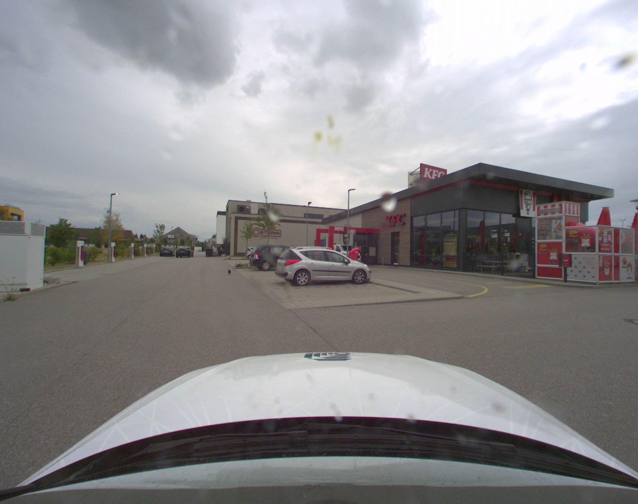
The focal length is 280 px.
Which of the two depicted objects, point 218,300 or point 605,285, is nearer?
point 218,300

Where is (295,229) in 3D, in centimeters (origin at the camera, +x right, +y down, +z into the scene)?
(-411, -386, 4895)

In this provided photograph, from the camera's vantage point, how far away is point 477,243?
80.6 feet

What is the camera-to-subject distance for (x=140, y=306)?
23.4 ft

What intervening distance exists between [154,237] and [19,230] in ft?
151

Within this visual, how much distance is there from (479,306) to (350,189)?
15256 millimetres

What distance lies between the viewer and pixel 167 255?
1811 inches

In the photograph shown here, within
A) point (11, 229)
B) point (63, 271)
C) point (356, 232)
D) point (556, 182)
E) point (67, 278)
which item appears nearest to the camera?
point (11, 229)

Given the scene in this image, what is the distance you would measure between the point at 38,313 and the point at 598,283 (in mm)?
18944

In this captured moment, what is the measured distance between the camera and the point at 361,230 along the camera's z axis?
26.0 metres

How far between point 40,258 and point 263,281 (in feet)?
25.5

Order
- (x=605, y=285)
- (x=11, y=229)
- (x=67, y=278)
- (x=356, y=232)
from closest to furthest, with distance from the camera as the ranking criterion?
1. (x=11, y=229)
2. (x=605, y=285)
3. (x=67, y=278)
4. (x=356, y=232)

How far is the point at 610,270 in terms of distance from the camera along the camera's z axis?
39.8 feet

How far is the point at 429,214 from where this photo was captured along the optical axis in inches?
819

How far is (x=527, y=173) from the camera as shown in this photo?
17801 mm

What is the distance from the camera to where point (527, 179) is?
17801mm

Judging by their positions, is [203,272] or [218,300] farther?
[203,272]

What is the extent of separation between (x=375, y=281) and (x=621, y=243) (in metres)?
12.2

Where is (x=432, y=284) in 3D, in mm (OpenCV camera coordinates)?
(4819, 1362, 11891)

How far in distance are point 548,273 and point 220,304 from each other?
594 inches

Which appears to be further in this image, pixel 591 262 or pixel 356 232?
pixel 356 232

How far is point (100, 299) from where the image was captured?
8.23m

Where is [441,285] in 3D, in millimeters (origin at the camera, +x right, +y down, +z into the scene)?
(5046, 1369, 11554)
